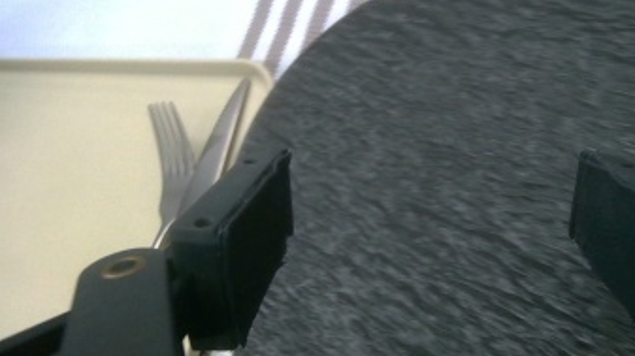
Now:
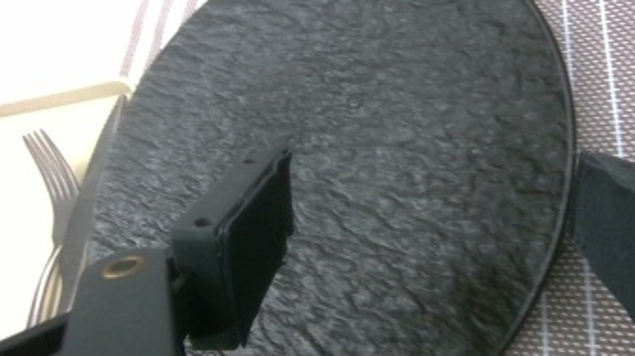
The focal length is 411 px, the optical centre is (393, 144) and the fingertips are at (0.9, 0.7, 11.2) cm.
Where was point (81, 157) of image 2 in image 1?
[201, 135]
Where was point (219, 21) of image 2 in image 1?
[377, 26]
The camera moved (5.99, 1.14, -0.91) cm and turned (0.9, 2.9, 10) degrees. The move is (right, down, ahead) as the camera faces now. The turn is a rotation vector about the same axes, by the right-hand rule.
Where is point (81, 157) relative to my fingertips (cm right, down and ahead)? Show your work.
In image 1: (201, 135)
Lens distortion: small
With the camera's turn undone = (201, 135) rotated by (-0.9, -2.9, -10) degrees = (177, 177)
Parallax in x = 177 - 81 = 96 px
Pixels from centre = 177 - 393 = -216 px
Depth = (focal length × move right - pixels from centre × move ahead) / parallax = (411 × 5.99 - (-216) × (-0.91)) / 96 = (2461.89 - 196.56) / 96 = 2265.33 / 96 = 23.6 cm
Right of the camera ≈ -18.1 cm
Down from the camera ≈ 0.7 cm
Offset = (right, down, depth) - fingertips = (-18.1, 0.7, 23.6) - (0.9, 0.7, 11.2) = (-19.0, 0.0, 12.4) cm
Would closing now pinch that exact spot? no
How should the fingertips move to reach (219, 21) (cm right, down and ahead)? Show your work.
In image 1: (377, 26)
Lens distortion: small
With the camera's turn undone = (377, 26) rotated by (-0.9, -2.9, -10) degrees = (337, 39)
Parallax in x = 337 - 219 = 118 px
Pixels from centre = 337 - 393 = -56 px
Depth = (focal length × move right - pixels from centre × move ahead) / parallax = (411 × 5.99 - (-56) × (-0.91)) / 118 = (2461.89 - 50.96) / 118 = 2410.93 / 118 = 20.4 cm
Right of the camera = (x - centre x) × depth / focal length = (219 - 393) × 20.4 / 411 = -8.6 cm
Down from the camera = (y - centre y) × depth / focal length = (21 - 144) × 20.4 / 411 = -6.1 cm
Offset = (right, down, depth) - fingertips = (-8.6, -6.1, 20.4) - (0.9, 0.7, 11.2) = (-9.5, -6.8, 9.2) cm
Would closing now pinch that exact spot? no
